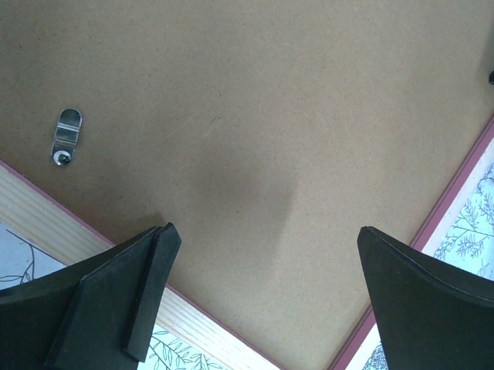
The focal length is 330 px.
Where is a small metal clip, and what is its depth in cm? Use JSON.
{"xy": [65, 138], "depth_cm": 13.3}
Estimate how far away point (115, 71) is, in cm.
13.7
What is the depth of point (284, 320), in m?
0.201
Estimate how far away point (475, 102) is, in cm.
27.5
